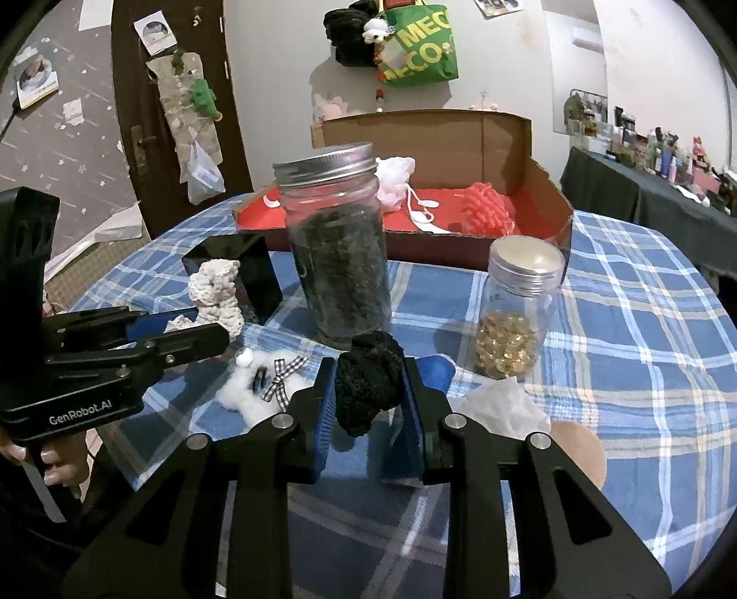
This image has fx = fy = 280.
Q: Checking: how far is the red-lined cardboard box at (x=543, y=184) from the tall jar at (x=336, y=243)?
A: around 0.269 meters
Q: Camera-to-red-lined cardboard box at (x=543, y=184) range?
A: around 0.263 meters
Q: Would the tall jar at (x=336, y=243) be more than 0.07 meters from the camera in this shot?
A: yes
Q: What's the z-distance of the spot at (x=429, y=118) from the camera?
A: around 0.386 meters
Q: how far is the spot at (x=495, y=328) from the spot at (x=445, y=58) in real life
A: around 1.160 meters
Q: How much extra distance from the camera does the spot at (x=381, y=147) have compared with the spot at (x=395, y=353)?
A: around 0.326 meters
Q: Who's closer to the camera, the spot at (x=429, y=454) or the spot at (x=243, y=70)?
A: the spot at (x=429, y=454)
